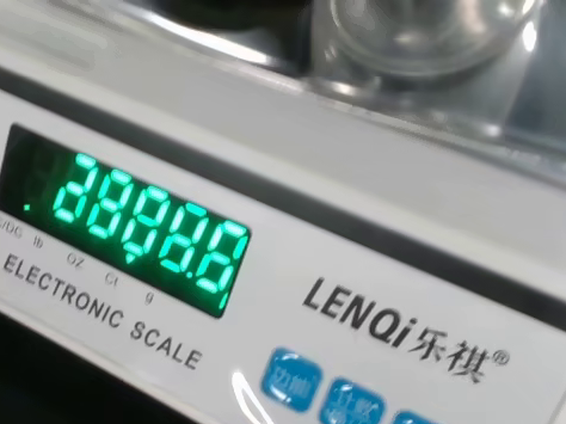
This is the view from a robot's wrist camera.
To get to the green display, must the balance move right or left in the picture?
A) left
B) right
A) left
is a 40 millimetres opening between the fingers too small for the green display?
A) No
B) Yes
A) No
